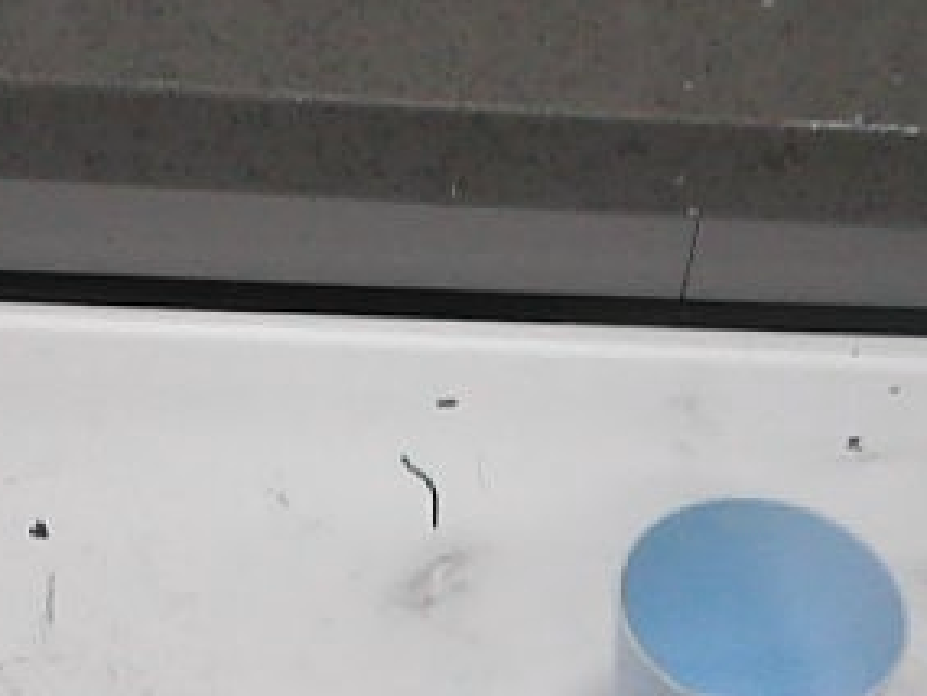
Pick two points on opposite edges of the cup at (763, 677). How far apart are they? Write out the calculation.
Actual size ≈ 7.4 cm
Edge pixels: (616, 667), (882, 686)
Size in pixels = √((882 - 616)² + (686 - 667)²) = 267 px
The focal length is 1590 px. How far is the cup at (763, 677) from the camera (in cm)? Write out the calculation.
Depth = focal length · actual size / size in pixels = 1590 · 7.4 / 267 = 44.1 cm
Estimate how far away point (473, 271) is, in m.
0.596
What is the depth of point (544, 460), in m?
0.556
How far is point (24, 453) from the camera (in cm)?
53.7
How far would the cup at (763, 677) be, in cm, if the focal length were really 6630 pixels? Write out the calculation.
Depth = focal length · actual size / size in pixels = 6630 · 7.4 / 267 = 183.8 cm
